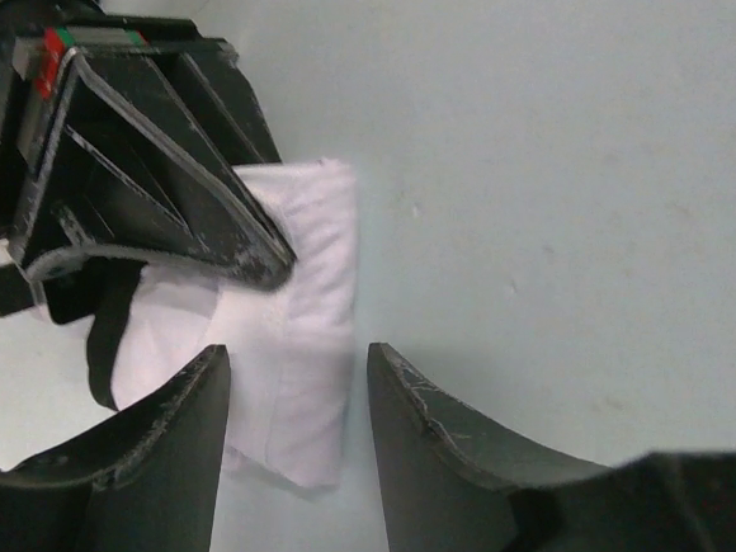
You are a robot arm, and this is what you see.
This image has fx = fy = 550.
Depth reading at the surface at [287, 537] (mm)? 184 mm or so.
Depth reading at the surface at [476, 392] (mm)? 135 mm or so.
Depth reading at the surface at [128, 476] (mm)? 62 mm or so.
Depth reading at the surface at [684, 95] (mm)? 107 mm or so.
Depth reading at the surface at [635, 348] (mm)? 112 mm or so.
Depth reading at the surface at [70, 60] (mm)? 139 mm or so.
